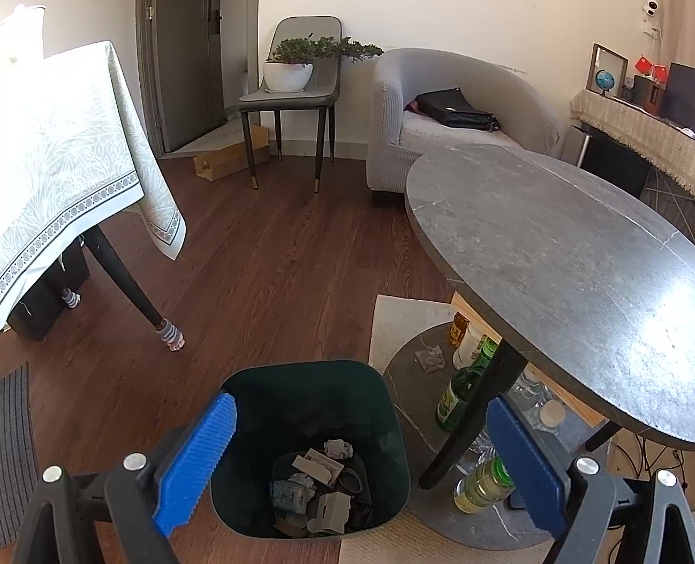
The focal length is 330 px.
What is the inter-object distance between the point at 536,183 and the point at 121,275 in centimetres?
73.5

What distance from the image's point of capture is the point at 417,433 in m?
0.490

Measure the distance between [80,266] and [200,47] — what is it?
2003 mm

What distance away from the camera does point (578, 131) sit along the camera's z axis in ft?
4.025

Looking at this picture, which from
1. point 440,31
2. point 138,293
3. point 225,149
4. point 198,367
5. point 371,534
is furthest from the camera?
point 225,149

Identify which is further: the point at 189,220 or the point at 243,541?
the point at 189,220

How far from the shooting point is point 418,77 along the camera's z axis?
4.142 ft

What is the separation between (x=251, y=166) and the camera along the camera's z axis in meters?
1.388

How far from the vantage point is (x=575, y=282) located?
0.632ft

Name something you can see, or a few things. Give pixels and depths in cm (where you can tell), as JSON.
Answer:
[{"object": "dark green trash bin", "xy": [308, 382], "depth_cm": 44.0}, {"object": "cloth-covered dining table", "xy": [24, 184]}, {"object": "round grey marble table", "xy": [576, 270], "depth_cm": 20.4}]

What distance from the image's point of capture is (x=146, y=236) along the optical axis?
115.6cm

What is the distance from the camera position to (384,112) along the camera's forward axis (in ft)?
3.249

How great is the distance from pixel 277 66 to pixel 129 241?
94.6 centimetres

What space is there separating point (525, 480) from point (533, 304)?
4.99 inches

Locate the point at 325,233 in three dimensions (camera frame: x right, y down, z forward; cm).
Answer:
(-7.7, -17.3, 116.4)

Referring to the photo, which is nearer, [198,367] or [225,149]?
[198,367]

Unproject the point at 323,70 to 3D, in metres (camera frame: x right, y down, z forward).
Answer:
(-0.120, -1.005, 1.330)

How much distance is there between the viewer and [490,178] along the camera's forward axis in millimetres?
322
